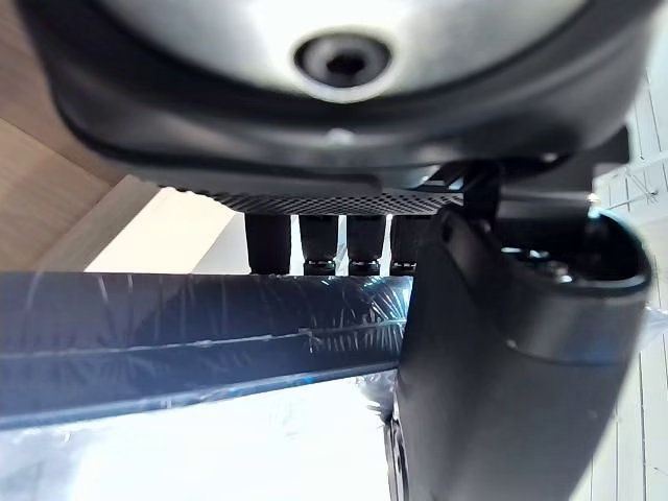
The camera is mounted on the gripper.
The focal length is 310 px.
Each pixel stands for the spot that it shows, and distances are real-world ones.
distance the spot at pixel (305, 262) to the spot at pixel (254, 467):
83 mm
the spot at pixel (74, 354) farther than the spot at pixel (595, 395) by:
20 mm
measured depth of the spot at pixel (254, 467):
104 mm
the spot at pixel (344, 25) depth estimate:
36 mm
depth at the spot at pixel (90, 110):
42 mm
